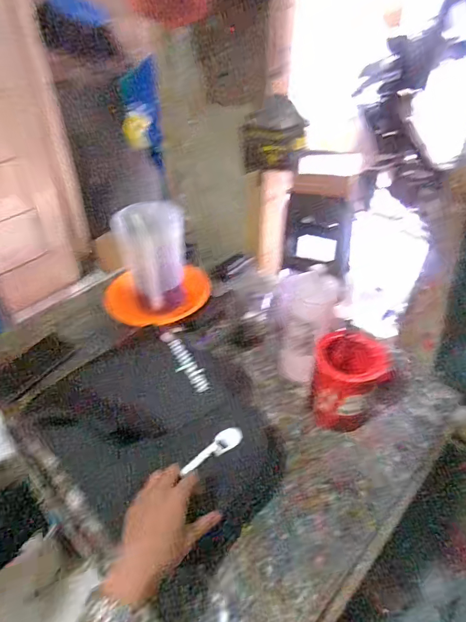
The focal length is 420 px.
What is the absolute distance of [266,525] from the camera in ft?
1.932

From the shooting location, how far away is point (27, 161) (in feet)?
6.122

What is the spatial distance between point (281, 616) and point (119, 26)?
6.978 ft

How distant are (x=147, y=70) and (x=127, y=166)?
470mm

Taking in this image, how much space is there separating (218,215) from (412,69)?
4.701 ft

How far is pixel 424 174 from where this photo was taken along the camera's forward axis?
2294 millimetres

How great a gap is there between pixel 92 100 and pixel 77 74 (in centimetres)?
11.7

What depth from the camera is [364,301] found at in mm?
2265

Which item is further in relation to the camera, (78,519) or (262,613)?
(78,519)

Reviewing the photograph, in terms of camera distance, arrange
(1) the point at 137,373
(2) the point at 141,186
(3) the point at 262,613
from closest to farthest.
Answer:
(3) the point at 262,613 < (1) the point at 137,373 < (2) the point at 141,186

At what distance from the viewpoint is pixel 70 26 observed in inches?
69.16

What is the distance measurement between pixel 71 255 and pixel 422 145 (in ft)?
6.362

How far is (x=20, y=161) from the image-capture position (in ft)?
6.062

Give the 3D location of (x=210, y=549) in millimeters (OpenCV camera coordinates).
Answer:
(-31, 319, 556)

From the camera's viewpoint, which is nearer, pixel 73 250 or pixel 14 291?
pixel 14 291

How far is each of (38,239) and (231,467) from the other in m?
1.762

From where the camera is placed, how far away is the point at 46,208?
2002mm

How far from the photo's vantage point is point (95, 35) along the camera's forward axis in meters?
1.816

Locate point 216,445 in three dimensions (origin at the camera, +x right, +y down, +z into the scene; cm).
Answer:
(-2.5, 20.6, 63.9)

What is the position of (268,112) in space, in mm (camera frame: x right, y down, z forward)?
(78, -436, 914)

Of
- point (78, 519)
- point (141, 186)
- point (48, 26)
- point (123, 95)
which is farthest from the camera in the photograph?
point (141, 186)

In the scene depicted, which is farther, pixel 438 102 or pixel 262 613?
pixel 438 102

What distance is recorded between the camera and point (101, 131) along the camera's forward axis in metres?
2.058
